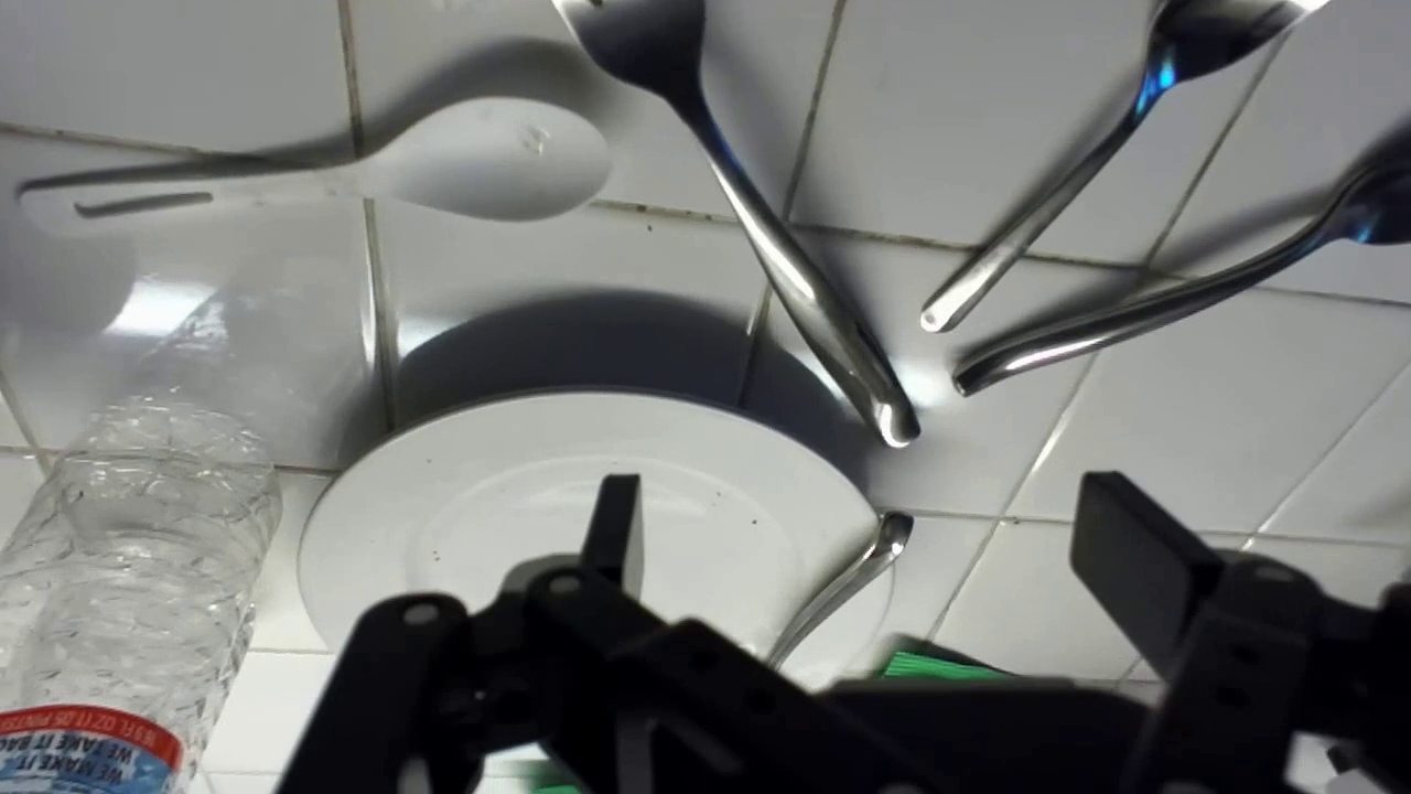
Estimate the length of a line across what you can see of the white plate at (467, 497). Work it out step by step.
True span ~ 18.6 cm
Opposite edges: (310, 519), (875, 525)
Apparent span = sqrt((875 - 310)**2 + (525 - 519)**2) = 565 px
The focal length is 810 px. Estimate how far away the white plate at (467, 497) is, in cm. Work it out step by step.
Depth = focal length * true span / apparent span = 810 * 18.6 / 565 = 26.7 cm
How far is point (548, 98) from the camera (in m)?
0.196
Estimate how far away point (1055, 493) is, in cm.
30.3
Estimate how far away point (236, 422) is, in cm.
25.8
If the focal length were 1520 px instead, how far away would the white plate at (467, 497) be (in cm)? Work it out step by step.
Depth = focal length * true span / apparent span = 1520 * 18.6 / 565 = 50.0 cm
